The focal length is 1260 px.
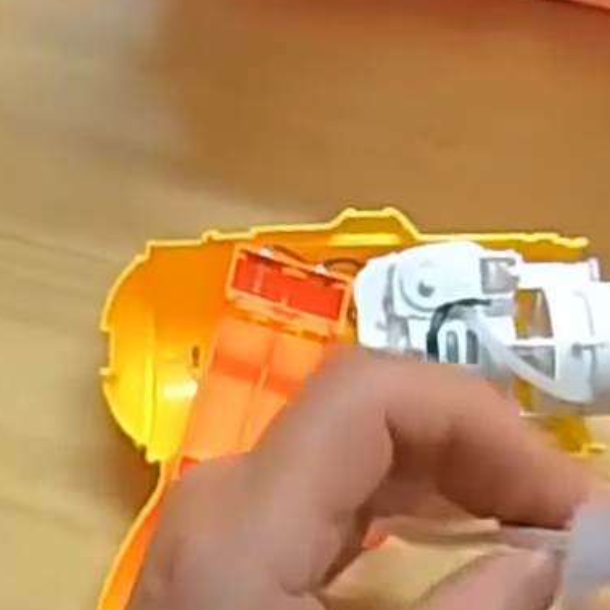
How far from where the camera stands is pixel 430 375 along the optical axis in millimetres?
239

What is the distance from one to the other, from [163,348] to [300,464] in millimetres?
134

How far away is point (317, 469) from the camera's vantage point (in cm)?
23.2

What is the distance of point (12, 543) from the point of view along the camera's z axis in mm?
351

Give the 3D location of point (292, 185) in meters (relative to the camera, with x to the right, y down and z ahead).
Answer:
(-0.004, -0.036, 0.383)

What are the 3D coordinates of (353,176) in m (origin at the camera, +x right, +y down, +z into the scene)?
(0.015, -0.039, 0.383)

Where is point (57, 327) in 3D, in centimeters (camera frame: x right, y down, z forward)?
(-7.3, 0.6, 36.8)

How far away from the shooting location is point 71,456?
0.359m

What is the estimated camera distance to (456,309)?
329mm

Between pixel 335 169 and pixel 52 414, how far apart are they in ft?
0.366

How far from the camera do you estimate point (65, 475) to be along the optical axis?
35.8 centimetres

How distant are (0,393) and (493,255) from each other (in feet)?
0.476

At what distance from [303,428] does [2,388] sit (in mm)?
156

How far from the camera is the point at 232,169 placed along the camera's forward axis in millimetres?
381

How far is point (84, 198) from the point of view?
37.4 centimetres

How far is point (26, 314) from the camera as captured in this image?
36.8cm
